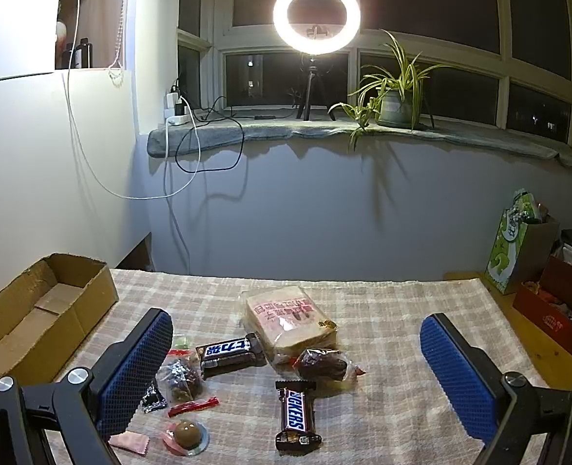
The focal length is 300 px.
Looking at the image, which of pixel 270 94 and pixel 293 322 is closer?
pixel 293 322

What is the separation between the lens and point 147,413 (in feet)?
0.812

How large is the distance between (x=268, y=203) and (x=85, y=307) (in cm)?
59.1

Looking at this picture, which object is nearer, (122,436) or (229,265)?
(122,436)

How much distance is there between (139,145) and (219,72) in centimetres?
80.6

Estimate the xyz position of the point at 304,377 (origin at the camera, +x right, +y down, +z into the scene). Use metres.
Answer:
(0.018, 0.145, 0.277)

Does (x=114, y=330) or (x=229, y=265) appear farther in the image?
(x=229, y=265)

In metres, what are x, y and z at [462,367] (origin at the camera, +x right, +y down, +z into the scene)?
(0.054, 0.042, 0.074)

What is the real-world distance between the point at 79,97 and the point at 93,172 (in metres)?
0.191

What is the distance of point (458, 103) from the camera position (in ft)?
4.396

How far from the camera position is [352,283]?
1.510 feet

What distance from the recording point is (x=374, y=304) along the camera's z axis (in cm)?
41.2

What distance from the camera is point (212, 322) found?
38.7cm

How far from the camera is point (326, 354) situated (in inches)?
11.42

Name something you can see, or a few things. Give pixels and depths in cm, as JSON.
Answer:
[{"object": "wrapped bread", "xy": [290, 317], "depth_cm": 34.9}]

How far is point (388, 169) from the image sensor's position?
77.1cm

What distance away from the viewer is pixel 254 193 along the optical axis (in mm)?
839

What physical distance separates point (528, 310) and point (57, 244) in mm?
1211
